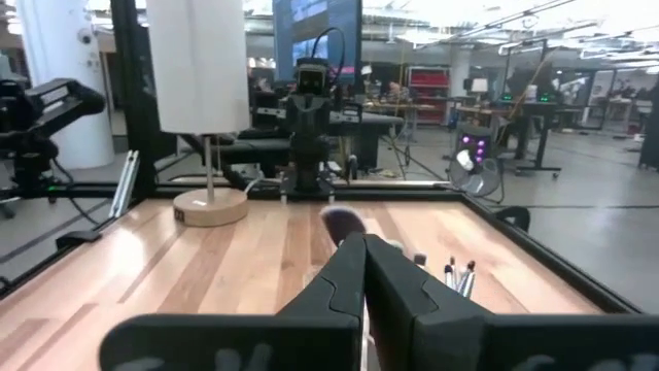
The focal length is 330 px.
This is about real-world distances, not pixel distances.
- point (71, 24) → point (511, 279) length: 4600 mm
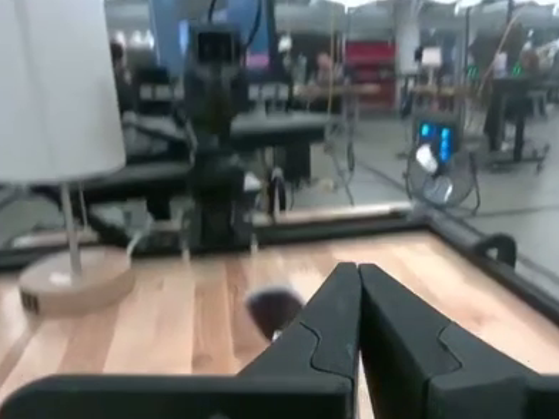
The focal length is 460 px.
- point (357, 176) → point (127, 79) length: 3766 mm
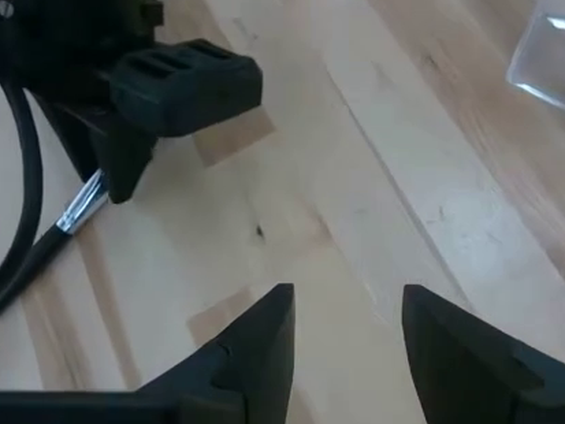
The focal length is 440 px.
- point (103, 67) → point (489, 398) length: 199 mm
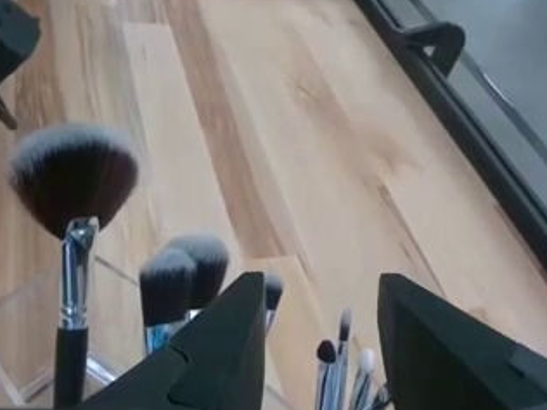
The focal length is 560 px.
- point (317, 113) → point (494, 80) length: 2181 mm
